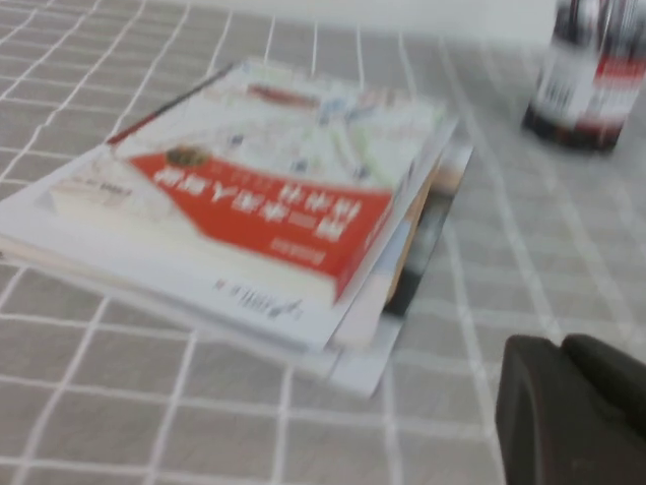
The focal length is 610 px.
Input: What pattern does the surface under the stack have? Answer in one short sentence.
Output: It has a grid of pale lines on a grey background.
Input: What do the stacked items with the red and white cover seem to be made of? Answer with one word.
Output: Paper
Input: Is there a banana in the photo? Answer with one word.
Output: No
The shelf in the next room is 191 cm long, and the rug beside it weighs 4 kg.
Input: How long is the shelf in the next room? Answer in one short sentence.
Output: The shelf in the next room is 191 cm long.
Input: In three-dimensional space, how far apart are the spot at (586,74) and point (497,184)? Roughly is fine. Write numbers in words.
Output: twelve centimetres
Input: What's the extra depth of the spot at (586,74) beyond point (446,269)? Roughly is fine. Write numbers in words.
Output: eleven centimetres
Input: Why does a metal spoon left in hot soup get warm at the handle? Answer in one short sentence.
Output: Metal conducts heat well, so heat travels from the soup up to the handle.
